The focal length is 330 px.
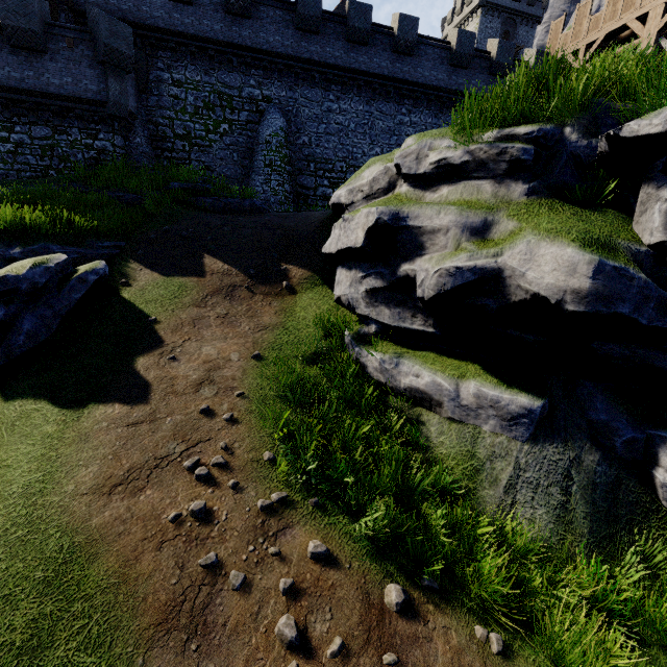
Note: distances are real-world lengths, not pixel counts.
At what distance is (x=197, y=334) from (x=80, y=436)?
3.75 m

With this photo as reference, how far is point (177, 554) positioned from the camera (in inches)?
189

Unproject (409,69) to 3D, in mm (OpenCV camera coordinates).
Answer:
(4822, -16859, 21281)

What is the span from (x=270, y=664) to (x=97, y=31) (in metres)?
22.9

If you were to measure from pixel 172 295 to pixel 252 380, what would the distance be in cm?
462

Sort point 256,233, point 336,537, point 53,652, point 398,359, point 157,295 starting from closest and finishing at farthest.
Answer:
point 53,652 < point 336,537 < point 398,359 < point 157,295 < point 256,233

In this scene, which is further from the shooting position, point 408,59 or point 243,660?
point 408,59

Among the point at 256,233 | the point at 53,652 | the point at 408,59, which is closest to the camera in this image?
the point at 53,652

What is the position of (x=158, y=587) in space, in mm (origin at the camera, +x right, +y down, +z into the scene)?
(-2329, 3386, 4449)

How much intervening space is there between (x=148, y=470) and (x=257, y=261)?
342 inches

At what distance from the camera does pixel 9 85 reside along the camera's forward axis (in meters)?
15.0

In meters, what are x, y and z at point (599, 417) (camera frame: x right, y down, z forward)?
(4.71, 1.48, 5.90)

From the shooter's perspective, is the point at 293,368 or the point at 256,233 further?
the point at 256,233

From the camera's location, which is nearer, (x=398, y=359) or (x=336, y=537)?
(x=336, y=537)

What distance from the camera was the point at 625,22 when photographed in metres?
18.2

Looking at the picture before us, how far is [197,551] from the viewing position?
488 cm

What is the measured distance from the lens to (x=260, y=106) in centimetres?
2038

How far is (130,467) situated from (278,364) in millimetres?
3990

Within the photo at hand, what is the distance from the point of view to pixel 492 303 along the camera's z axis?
607 centimetres

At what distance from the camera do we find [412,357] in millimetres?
7598

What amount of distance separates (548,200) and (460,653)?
281 inches

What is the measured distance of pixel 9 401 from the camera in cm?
694

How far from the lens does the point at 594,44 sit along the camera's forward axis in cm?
1984
